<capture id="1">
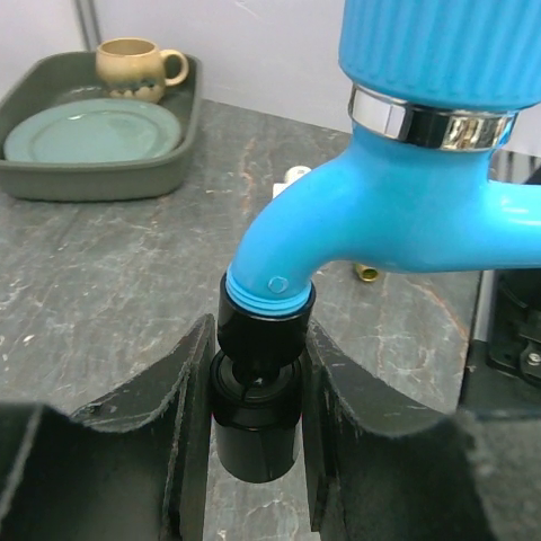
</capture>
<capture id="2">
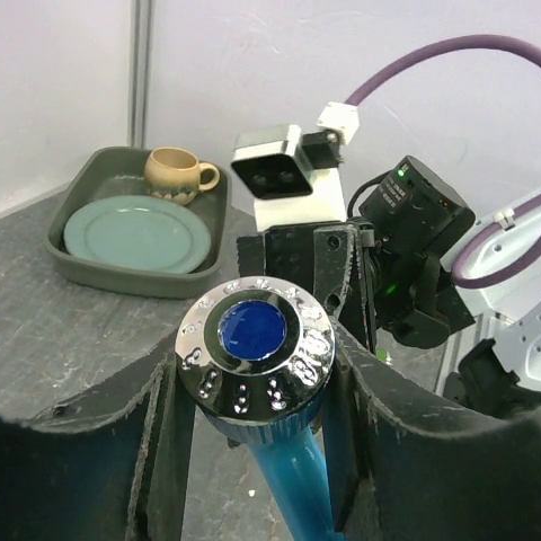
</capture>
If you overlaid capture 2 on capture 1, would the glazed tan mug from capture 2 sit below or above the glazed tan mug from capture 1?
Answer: below
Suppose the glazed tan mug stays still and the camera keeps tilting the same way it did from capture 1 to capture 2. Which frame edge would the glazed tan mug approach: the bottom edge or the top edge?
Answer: the bottom edge
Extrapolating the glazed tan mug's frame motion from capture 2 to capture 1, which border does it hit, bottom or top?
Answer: top
